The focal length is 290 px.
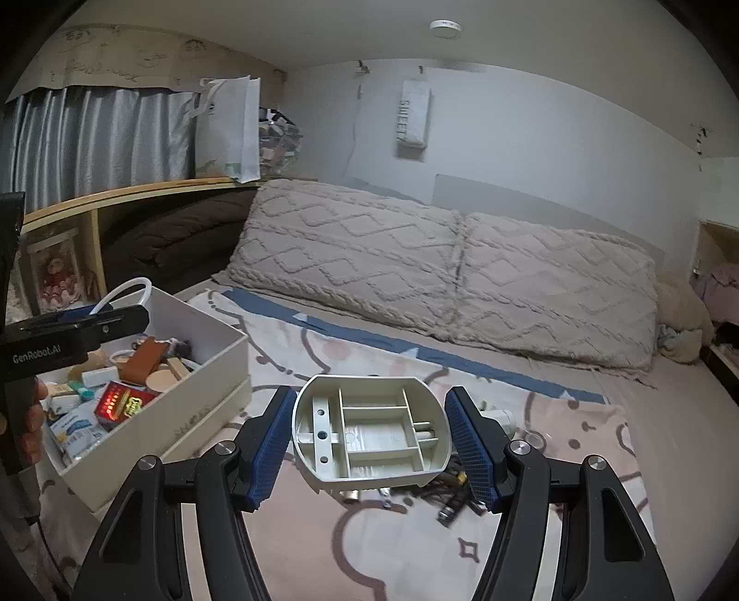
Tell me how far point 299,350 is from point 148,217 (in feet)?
2.098

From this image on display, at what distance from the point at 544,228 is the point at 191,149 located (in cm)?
126.7

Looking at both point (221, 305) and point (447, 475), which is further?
point (221, 305)

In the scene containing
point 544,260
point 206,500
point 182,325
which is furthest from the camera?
point 544,260

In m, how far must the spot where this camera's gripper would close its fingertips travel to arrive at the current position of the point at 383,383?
0.011

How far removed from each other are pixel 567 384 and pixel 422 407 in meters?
0.578

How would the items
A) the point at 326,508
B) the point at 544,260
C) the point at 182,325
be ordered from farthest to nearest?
1. the point at 544,260
2. the point at 182,325
3. the point at 326,508

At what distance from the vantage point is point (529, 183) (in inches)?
36.92

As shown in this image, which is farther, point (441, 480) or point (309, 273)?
point (309, 273)

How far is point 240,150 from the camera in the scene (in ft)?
2.402

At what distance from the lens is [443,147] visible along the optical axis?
1.003 meters

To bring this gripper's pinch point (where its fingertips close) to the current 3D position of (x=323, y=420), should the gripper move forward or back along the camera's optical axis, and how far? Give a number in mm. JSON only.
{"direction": "back", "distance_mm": 18}

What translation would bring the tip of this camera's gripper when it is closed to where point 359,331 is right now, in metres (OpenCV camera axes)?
(-0.028, -0.010, 0.468)

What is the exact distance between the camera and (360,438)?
0.361 feet

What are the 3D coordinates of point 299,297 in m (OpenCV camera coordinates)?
(-0.191, -0.055, 0.739)

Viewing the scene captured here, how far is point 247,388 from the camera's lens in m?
0.382

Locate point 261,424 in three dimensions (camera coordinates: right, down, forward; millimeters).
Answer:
(-37, 36, 87)

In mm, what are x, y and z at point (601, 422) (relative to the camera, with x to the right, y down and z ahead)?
(414, 188, 367)

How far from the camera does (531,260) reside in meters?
0.668

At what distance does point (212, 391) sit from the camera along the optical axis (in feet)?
1.000

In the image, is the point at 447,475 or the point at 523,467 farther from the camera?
the point at 447,475

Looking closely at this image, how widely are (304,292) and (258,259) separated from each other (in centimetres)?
17.6

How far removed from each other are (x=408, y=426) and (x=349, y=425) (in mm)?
25

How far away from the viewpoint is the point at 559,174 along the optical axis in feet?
2.865

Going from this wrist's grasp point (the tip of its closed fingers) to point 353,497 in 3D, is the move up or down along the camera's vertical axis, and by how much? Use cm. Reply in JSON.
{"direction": "down", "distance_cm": 16.2}

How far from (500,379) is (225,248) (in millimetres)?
804

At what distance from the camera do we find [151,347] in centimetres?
34.9
